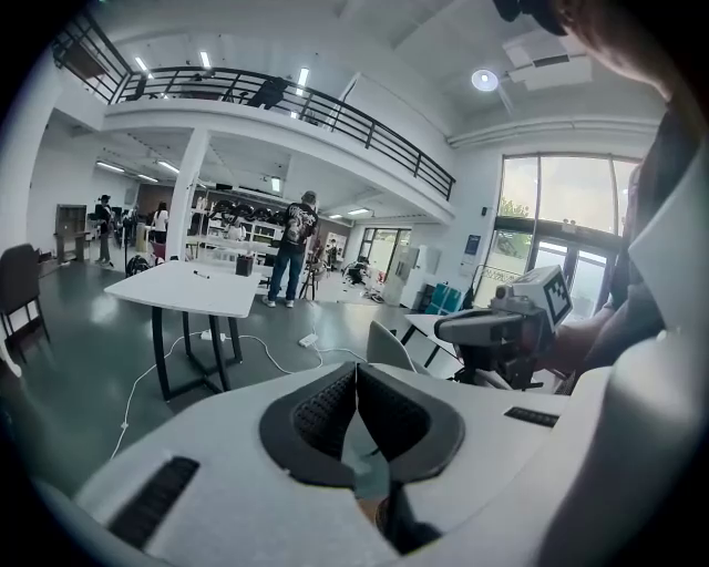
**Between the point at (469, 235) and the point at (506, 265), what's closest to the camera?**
Between the point at (469, 235) and the point at (506, 265), the one more in the foreground is the point at (506, 265).

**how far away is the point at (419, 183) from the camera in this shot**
Measured from the camera, the point at (419, 183) is 3.10 m away.

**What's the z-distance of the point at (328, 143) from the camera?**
The distance between the camera and the point at (328, 143) comes out to 2.19 m.

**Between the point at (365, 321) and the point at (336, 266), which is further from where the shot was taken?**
Between the point at (336, 266) and the point at (365, 321), the more distant from the lens is the point at (336, 266).

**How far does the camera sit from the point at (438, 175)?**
Relative to the camera, the point at (438, 175) sits at a depth of 3.56 m.

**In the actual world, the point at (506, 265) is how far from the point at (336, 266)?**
The point at (336, 266) lies at a distance from the point at (506, 265) of about 5.13 m.

